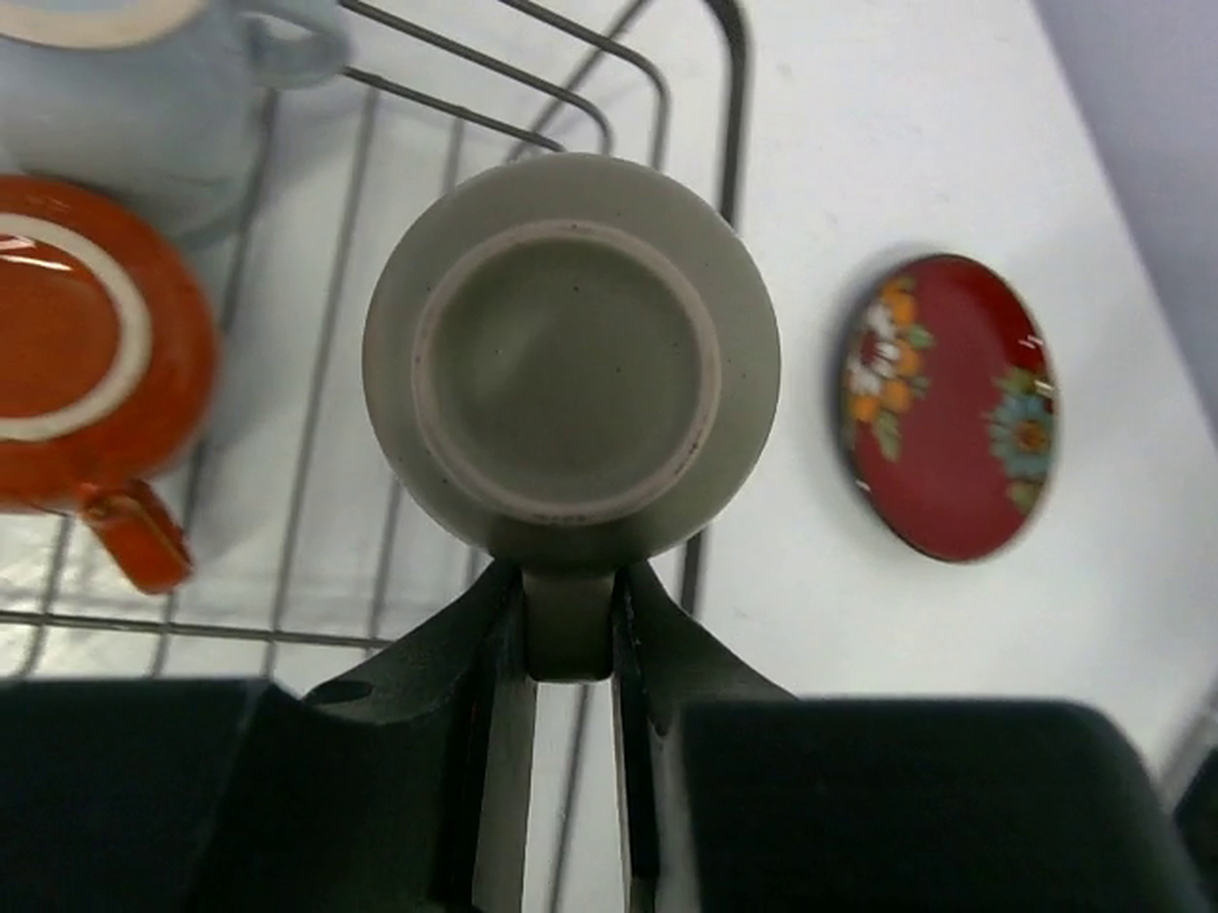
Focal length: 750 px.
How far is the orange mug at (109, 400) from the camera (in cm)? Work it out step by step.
Real span ≈ 8.6 cm
Edges: (109, 200), (109, 552)
Span in pixels = 552 - 200 = 352 px
Distance = focal length · real span / span in pixels = 750 · 8.6 / 352 = 18.3 cm
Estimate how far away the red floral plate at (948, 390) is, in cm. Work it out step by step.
Real span ≈ 15.7 cm
Edges: (947, 255), (947, 560)
Span in pixels = 560 - 255 = 305 px
Distance = focal length · real span / span in pixels = 750 · 15.7 / 305 = 38.6 cm
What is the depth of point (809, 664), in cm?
35.6
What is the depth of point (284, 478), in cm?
25.7
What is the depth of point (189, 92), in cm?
17.6
